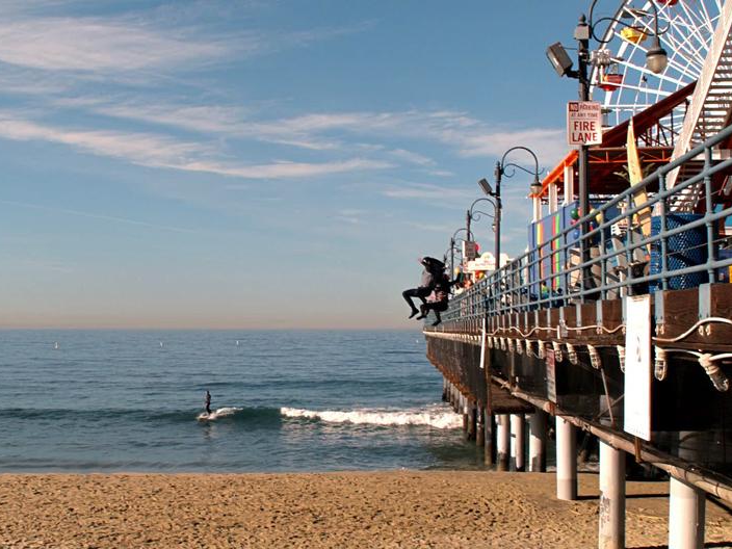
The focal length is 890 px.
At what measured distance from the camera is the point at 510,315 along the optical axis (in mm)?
14889

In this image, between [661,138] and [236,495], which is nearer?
[236,495]

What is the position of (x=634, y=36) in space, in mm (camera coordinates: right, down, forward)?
(10110, -8945, 33873)

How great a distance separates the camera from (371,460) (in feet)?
97.5

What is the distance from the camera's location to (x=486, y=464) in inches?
1016

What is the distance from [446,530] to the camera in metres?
14.3

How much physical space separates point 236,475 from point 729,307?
1658cm

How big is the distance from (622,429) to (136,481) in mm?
13270

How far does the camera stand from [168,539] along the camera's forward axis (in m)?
13.5

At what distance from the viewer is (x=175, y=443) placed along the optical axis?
34.8 m

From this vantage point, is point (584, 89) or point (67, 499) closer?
point (584, 89)

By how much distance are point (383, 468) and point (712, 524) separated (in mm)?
14740

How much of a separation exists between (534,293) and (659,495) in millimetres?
4431

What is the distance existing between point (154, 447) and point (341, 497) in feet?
59.6

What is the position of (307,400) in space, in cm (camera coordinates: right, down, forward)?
(-377, 809, 5680)

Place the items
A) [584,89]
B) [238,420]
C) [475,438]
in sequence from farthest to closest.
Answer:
[238,420]
[475,438]
[584,89]

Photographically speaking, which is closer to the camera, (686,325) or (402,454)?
(686,325)

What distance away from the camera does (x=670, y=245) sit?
31.5 ft

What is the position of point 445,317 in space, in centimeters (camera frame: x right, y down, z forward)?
(303, 165, 3404)

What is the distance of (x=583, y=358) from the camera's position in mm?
9941

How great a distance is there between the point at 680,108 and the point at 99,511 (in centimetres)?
2110

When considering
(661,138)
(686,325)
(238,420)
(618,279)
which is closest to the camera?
(686,325)

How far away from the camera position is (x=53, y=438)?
3586cm
